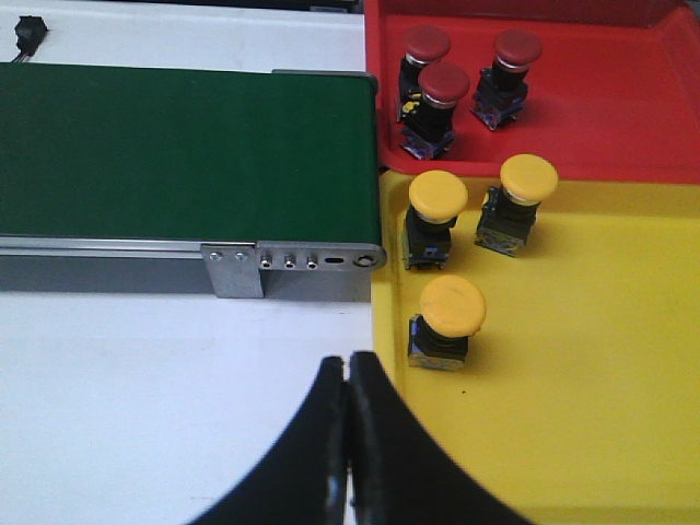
1. If the image were mistakenly rotated 180 degrees, which side of centre would the red tray at pixel [610, 114] land on, right or left?
left
2. A crop window starts centred on the image; to move it farther from the yellow tray at pixel [570, 410], should it slide right or left?
left
